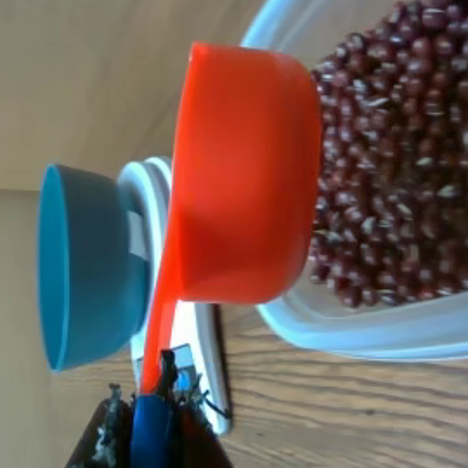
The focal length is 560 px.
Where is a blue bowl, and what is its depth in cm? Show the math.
Location: (92, 276)
Edges: (93, 174), (93, 361)
Size in pixels = 361 - 174 = 187 px
True size ≈ 13.9 cm
Depth = focal length · true size / size in pixels = 560 · 13.9 / 187 = 41.6 cm
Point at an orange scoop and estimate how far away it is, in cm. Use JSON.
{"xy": [247, 125], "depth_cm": 11.5}
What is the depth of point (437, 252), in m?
0.160
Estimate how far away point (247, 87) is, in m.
0.118
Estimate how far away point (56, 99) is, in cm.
82.2
